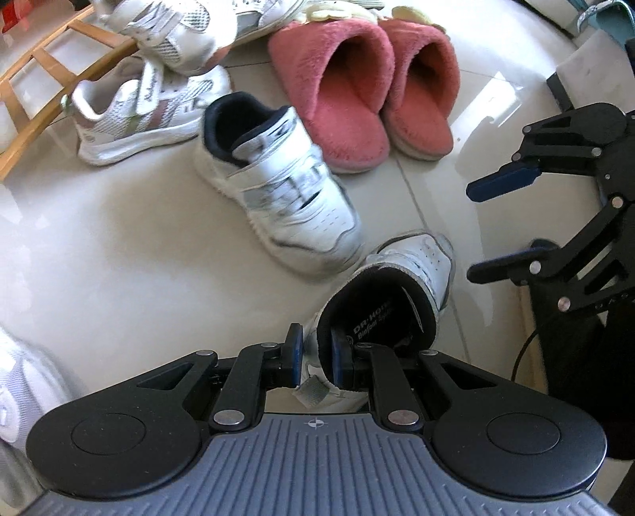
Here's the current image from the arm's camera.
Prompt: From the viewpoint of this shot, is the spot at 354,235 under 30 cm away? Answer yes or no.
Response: yes

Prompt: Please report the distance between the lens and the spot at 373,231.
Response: 0.255 m

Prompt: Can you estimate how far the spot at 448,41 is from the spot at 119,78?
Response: 0.329 m

